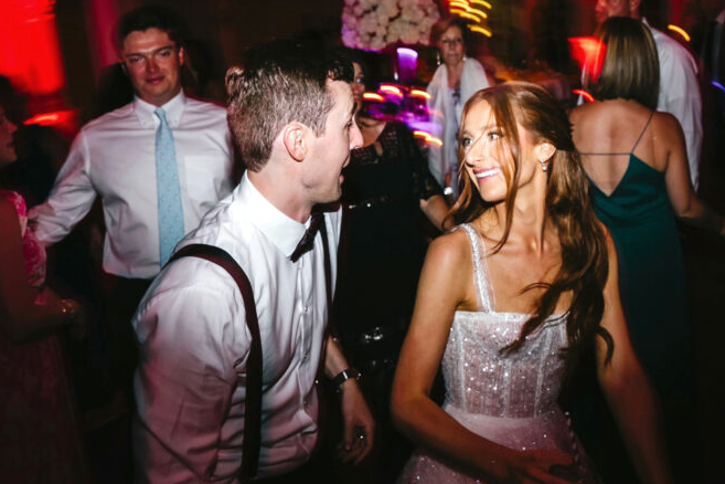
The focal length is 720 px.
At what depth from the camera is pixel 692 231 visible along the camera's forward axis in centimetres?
513

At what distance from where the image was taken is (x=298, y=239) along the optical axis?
160cm

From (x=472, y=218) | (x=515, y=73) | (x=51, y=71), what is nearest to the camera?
(x=472, y=218)

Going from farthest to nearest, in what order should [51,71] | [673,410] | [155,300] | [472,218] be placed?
[51,71] → [673,410] → [472,218] → [155,300]

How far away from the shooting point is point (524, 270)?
1.54m

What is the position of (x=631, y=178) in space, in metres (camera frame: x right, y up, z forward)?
(1.03, 0.24, 2.69)

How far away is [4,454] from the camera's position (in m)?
2.36

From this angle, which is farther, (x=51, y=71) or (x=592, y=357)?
(x=51, y=71)

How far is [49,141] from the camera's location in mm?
3943

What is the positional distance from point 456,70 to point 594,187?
1496 millimetres

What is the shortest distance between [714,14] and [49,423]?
4171 millimetres

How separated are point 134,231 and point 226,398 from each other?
1.66 metres

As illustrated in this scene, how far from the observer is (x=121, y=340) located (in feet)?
9.69

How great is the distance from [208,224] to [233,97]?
12.2 inches

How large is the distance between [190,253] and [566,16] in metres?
5.78

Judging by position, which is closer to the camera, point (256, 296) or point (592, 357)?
point (256, 296)

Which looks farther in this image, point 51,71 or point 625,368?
point 51,71

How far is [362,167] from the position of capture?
8.62 ft

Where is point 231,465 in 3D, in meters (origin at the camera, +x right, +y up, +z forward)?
(-0.26, -0.45, 1.51)

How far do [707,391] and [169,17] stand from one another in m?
2.84

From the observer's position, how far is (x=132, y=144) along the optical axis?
2877 millimetres

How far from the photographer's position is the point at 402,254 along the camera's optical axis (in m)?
2.72

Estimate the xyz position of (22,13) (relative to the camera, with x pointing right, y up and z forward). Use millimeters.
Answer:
(-3549, 2396, 7761)
